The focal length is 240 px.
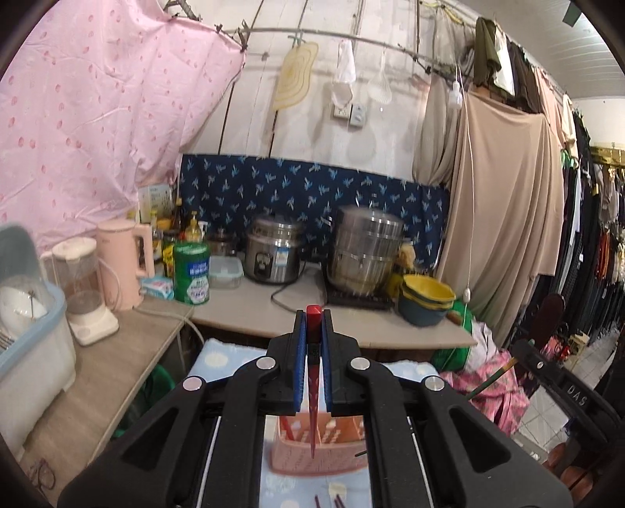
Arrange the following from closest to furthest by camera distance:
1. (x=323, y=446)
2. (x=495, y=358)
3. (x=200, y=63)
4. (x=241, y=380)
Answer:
(x=241, y=380) → (x=323, y=446) → (x=200, y=63) → (x=495, y=358)

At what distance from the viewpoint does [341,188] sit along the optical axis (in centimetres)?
114.3

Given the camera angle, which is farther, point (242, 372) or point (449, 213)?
point (449, 213)

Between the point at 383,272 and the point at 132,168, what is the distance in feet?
3.600

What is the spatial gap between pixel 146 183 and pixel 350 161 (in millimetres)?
1042

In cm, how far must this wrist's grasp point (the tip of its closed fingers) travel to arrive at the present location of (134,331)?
60.0

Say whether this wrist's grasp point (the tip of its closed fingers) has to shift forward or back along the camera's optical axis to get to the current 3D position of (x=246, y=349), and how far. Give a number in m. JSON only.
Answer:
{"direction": "forward", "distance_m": 0.473}

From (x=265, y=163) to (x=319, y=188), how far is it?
0.293 metres

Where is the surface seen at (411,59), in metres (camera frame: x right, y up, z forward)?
(0.604, 1.192, 1.029)

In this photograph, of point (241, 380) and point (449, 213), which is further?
point (449, 213)

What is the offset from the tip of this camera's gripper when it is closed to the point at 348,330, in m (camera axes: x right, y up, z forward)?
(0.118, -0.221, 0.633)

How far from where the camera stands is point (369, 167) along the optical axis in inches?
48.61

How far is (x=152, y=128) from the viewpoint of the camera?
2.408 feet

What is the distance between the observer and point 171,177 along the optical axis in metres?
1.057

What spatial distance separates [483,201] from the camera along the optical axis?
3.280ft

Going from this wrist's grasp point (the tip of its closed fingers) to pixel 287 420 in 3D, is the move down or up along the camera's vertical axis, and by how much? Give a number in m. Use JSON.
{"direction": "down", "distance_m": 0.216}

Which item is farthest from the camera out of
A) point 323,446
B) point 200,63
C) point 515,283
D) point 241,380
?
point 515,283

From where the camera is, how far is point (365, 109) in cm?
111.8

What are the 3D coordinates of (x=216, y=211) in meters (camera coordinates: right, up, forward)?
(-0.508, 0.218, 1.182)

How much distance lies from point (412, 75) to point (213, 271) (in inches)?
59.91

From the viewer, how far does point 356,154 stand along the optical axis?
121.1 cm

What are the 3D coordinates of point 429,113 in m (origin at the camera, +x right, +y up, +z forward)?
(0.653, 0.787, 1.071)

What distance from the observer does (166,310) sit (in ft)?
1.966

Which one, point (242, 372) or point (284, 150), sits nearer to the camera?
point (242, 372)

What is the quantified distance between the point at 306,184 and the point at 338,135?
34.7 cm

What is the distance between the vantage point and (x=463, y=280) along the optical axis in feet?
3.727

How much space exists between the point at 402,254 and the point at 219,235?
84.9cm
